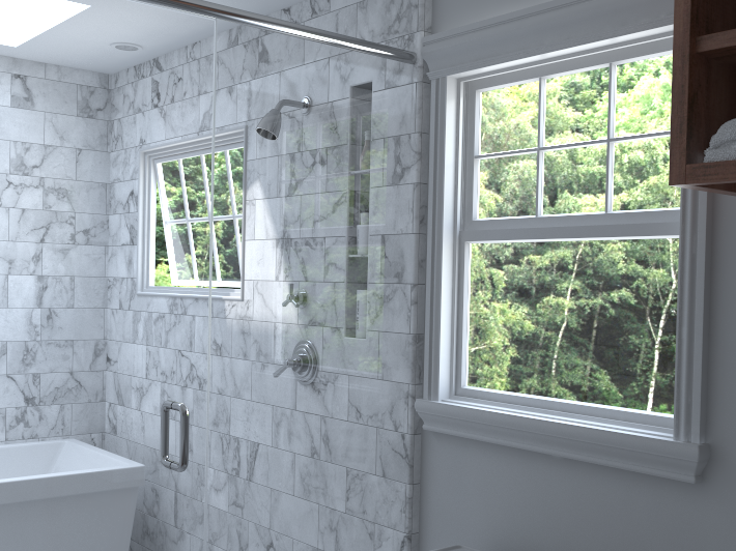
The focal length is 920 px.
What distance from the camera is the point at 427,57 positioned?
293 centimetres

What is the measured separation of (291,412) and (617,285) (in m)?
9.73

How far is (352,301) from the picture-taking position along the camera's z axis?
6017 millimetres

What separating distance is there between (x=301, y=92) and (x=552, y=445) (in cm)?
476

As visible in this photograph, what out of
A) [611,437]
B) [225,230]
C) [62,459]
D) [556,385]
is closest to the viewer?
[611,437]

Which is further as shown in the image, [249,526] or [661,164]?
[661,164]

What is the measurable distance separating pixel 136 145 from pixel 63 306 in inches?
54.5

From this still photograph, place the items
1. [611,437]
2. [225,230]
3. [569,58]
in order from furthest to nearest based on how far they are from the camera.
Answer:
[225,230] → [569,58] → [611,437]

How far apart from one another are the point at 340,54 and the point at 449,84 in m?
4.23

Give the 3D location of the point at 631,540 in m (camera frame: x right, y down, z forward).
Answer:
(0.68, 0.68, 2.32)

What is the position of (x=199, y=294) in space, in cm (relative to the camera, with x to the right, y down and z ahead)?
(-112, 13, 620)

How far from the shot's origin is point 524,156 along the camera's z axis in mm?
15395

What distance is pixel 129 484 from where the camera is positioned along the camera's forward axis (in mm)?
5416

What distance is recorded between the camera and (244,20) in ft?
8.46

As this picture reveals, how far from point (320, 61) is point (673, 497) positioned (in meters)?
5.27

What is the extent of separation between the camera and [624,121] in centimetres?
1486

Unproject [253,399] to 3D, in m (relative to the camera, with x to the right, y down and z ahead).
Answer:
(-0.70, 0.76, 5.67)

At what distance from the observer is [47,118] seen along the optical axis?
6949mm

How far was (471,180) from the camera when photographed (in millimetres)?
2915

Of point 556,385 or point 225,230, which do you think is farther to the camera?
point 556,385

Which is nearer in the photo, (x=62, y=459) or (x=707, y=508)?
(x=707, y=508)

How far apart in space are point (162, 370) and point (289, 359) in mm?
968

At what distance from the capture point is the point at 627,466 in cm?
230
